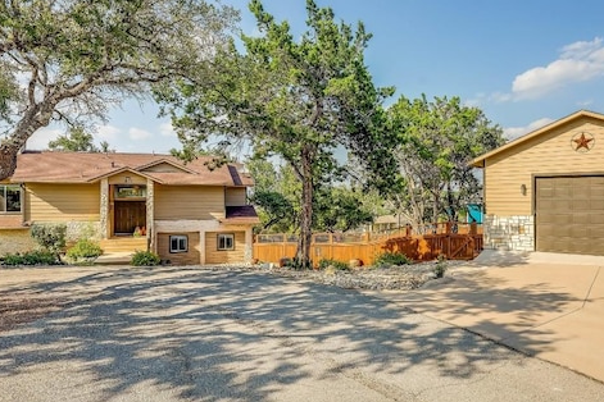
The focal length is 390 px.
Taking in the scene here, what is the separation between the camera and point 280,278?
10.5 meters

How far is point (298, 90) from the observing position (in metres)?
13.1

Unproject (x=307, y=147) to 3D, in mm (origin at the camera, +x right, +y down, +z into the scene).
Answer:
(218, -1875, 13590)

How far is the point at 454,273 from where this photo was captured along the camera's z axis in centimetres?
975

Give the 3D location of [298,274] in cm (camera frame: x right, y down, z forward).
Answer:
(-8, 222, 1165)

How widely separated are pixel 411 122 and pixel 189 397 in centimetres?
1932

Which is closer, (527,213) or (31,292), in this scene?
(31,292)

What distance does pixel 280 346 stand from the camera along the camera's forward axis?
4.97m

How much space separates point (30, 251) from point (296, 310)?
17.9 m

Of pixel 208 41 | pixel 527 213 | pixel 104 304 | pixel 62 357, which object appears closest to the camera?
pixel 62 357

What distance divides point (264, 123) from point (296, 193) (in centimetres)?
1402

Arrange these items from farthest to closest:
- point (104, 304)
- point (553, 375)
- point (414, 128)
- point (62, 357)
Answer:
point (414, 128)
point (104, 304)
point (62, 357)
point (553, 375)

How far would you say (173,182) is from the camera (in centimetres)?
2098

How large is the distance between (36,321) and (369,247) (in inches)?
547

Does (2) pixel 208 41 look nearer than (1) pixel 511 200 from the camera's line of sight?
Yes

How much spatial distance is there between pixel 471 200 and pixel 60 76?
75.0ft

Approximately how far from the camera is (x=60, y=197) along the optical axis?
2065 cm

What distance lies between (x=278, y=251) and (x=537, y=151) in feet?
44.6

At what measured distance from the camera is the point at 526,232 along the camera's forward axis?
1204 cm

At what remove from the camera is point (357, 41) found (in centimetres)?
1367

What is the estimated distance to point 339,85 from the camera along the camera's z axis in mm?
11900

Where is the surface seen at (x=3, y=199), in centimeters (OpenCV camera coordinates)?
(-1501, -10, 2089)

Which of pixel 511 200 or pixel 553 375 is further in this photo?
pixel 511 200
